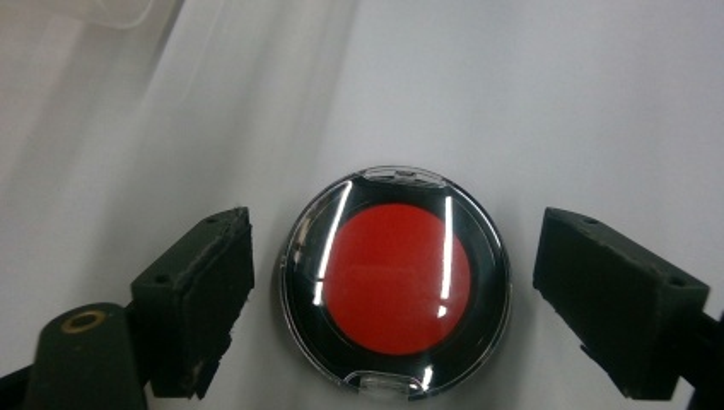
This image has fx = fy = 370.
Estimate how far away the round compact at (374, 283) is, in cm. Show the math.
Physical size ≈ 6.3 cm
Edges: (282, 283), (509, 283)
Size in the image = 509 - 282 = 227 px
Distance = focal length × physical size / size in the image = 370 × 6.3 / 227 = 10.3 cm
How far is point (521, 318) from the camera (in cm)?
10.7
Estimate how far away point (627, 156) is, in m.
0.12
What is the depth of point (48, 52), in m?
0.13
